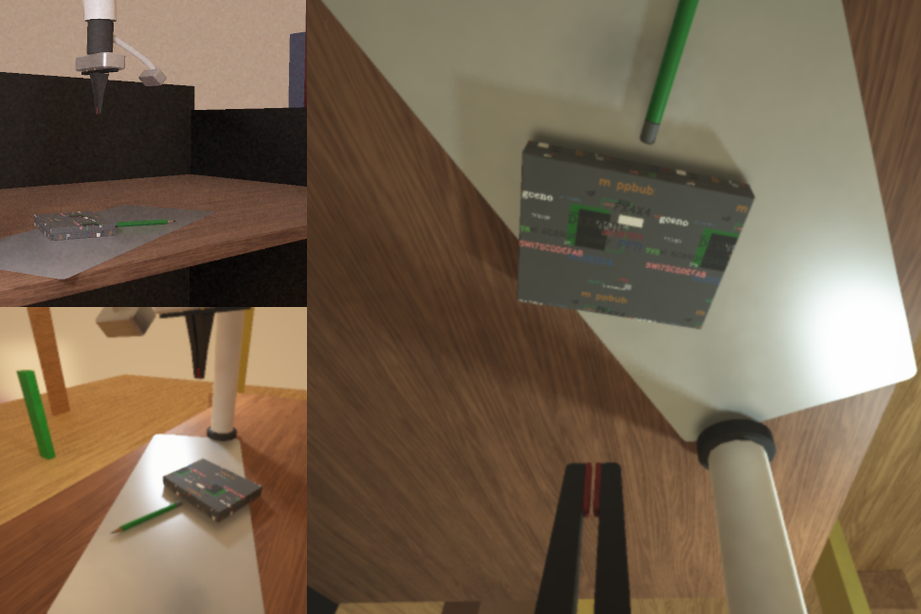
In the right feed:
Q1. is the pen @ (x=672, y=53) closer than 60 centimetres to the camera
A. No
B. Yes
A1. B

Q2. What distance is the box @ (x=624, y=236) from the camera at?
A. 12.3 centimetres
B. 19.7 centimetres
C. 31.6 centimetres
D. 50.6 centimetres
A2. C

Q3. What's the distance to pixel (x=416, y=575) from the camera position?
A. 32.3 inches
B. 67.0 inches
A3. A

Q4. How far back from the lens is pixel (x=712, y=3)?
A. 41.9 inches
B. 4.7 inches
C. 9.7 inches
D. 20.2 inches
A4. C

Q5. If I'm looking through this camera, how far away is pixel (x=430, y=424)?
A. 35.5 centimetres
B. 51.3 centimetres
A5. B

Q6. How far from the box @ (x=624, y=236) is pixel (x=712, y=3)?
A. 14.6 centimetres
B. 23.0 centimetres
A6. A

